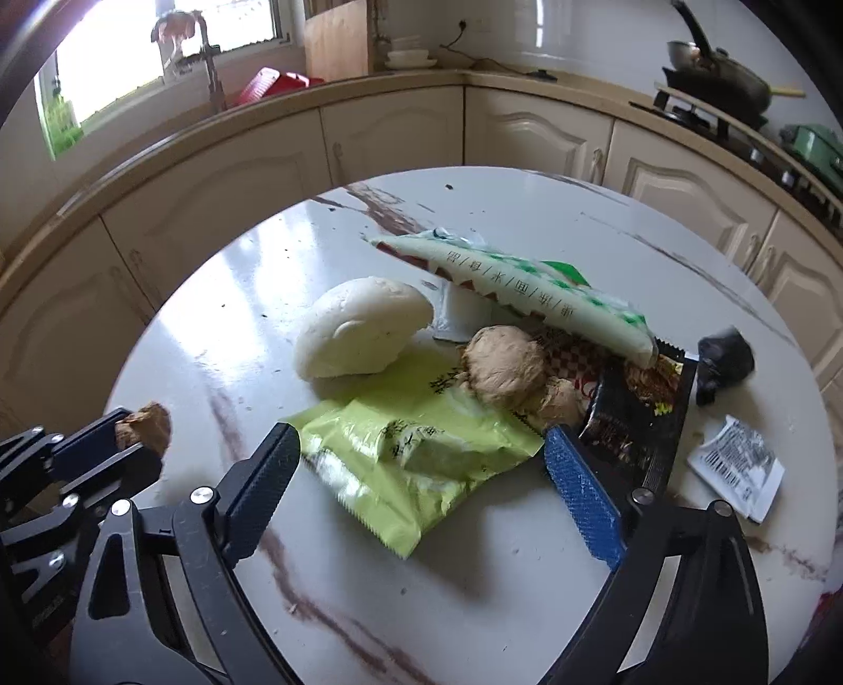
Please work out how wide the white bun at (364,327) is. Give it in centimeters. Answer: 3.9cm
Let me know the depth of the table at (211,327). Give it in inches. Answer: 6.5in
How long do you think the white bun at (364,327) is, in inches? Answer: 2.2in
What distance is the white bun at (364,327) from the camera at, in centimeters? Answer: 12.2cm
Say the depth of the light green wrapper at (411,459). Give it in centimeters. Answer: 9.7cm
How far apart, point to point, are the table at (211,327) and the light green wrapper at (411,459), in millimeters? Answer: 144mm
